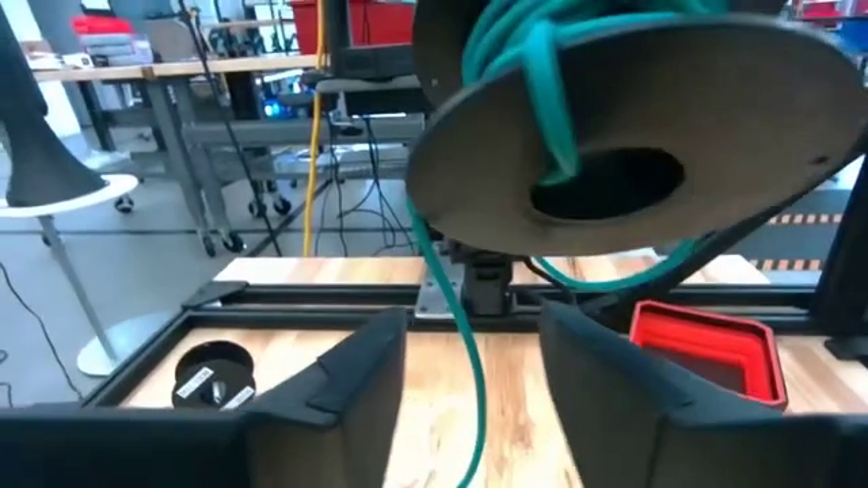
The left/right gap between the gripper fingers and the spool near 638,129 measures 1.7 cm to the right.
